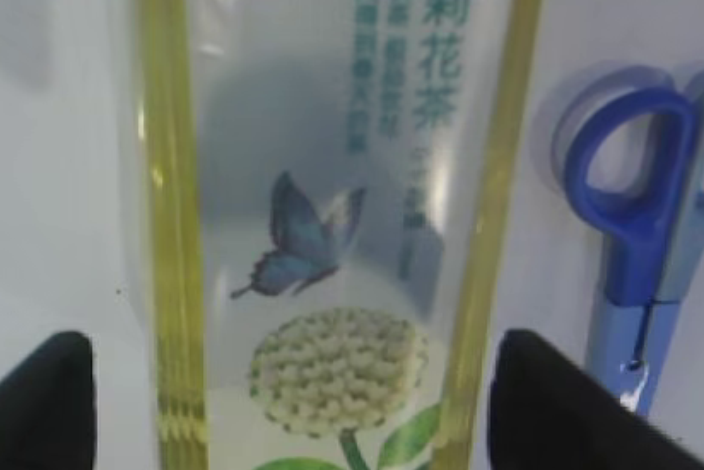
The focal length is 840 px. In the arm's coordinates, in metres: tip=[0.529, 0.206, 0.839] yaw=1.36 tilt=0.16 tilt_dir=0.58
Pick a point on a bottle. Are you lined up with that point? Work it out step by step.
Bottle: pixel (330, 180)
Going straight down, the gripper lands at: (289, 353)
Error right in the picture ≈ 0.005 m
Error up in the picture ≈ 0.029 m
Picture right, in the arm's axes = (cos(yaw), sin(yaw)) = (cos(1.36), sin(1.36)) = (0.209, 0.978)
Picture up, in the arm's axes = (-sin(yaw), cos(yaw)) = (-0.978, 0.209)
Move = error right · picture right + error up · picture up = 0.005 · (0.209, 0.978) + 0.029 · (-0.978, 0.209) = (-0.027, 0.011) m
New position = tip + move = (0.529, 0.206) + (-0.027, 0.011) = (0.502, 0.217) m
Length of the move = √((-0.027)² + 0.011²) = 0.029 m
Lined up (within 0.02 m)? 0.029 ≥ 0.02, so no
